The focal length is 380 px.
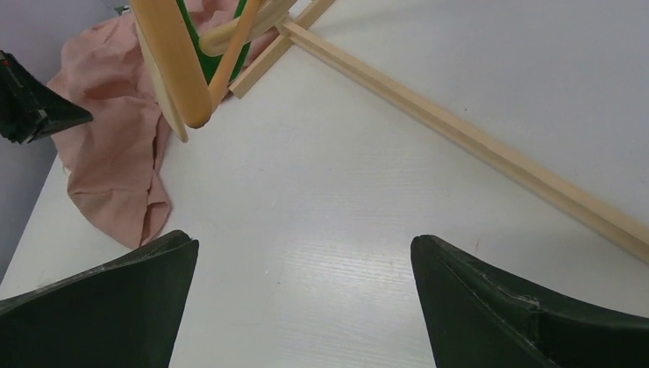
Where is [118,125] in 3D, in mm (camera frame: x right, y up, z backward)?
(-348, 99, -624)

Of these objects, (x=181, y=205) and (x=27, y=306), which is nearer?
(x=27, y=306)

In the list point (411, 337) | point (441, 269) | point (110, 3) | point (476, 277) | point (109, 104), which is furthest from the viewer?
point (110, 3)

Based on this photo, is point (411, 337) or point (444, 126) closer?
point (411, 337)

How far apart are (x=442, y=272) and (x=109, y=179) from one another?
61.9 centimetres

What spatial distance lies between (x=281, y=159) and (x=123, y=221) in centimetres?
27.1

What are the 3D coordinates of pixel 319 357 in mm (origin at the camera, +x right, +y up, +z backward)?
(-6, -197, -427)

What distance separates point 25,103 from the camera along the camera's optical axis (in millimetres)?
444

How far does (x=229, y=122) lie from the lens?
613 mm

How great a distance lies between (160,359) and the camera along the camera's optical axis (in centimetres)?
11.2

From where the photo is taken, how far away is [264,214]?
1.717 ft

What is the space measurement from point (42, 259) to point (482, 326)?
2.572ft

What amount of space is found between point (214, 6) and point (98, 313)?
72.9 cm

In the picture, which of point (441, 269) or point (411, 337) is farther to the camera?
point (411, 337)

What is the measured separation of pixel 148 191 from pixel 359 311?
1.283ft

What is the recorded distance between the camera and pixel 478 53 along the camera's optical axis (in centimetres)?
50.5

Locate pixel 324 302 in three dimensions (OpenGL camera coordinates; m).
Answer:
(-0.001, -0.141, -0.449)

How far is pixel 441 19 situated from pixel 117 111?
1.758 ft

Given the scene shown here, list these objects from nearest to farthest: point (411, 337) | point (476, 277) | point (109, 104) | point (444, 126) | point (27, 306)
point (27, 306) → point (476, 277) → point (411, 337) → point (444, 126) → point (109, 104)

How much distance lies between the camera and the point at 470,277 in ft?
0.321

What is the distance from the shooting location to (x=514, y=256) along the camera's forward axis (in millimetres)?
399

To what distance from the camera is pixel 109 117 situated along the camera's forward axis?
0.622 metres

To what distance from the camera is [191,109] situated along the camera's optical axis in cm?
9.5
